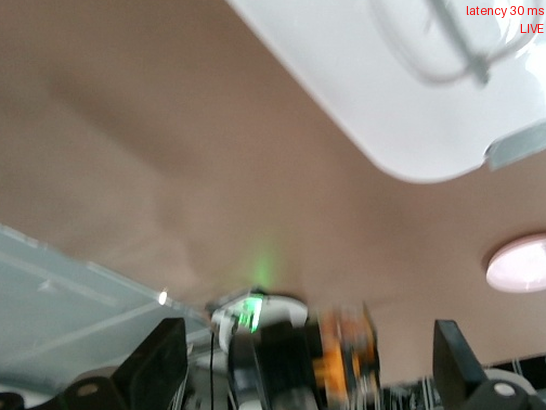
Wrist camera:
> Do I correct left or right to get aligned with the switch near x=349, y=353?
right
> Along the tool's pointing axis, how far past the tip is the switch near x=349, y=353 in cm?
~16.6 centimeters
